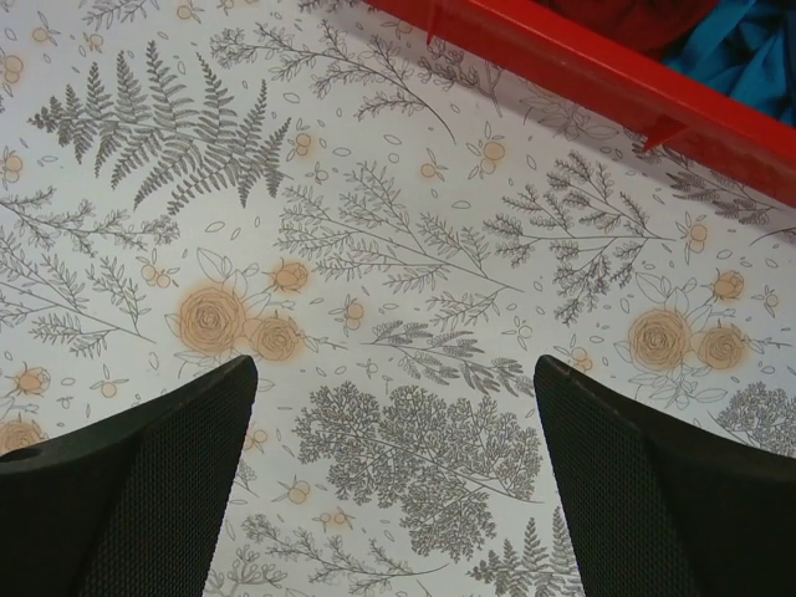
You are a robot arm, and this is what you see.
Compute the distance from the fingertips to the teal cloth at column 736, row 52.

The gap from the gripper tips to the teal cloth is around 292 millimeters.

